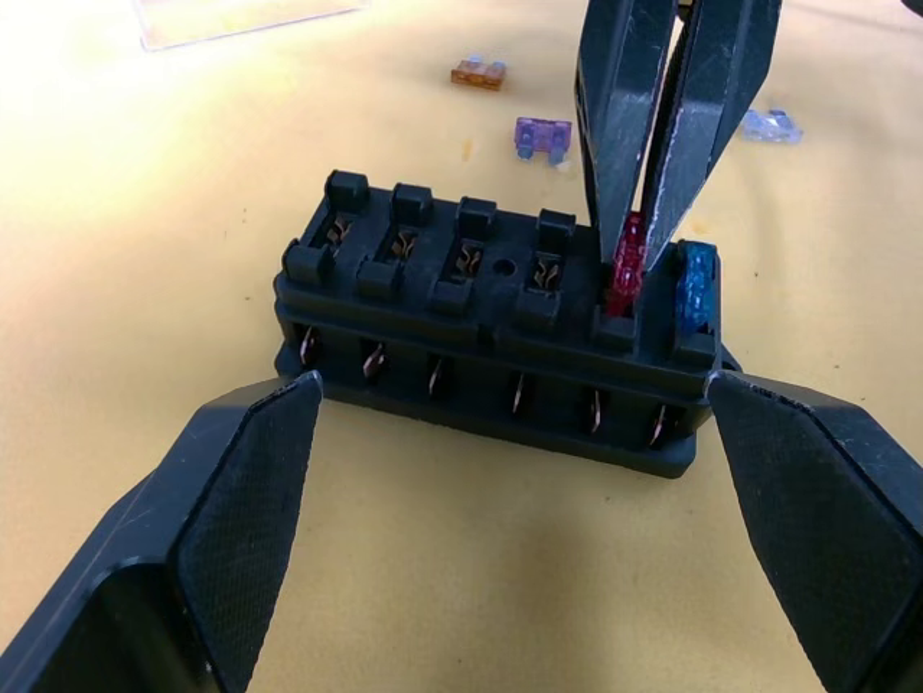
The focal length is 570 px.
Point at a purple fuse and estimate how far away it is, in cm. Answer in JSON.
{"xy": [537, 136], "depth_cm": 19.7}
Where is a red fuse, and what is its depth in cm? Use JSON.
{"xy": [623, 292], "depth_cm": 11.4}
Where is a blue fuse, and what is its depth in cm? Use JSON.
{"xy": [697, 280], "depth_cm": 11.6}
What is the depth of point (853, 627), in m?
0.06
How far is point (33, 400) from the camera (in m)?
0.13
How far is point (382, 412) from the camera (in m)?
0.14
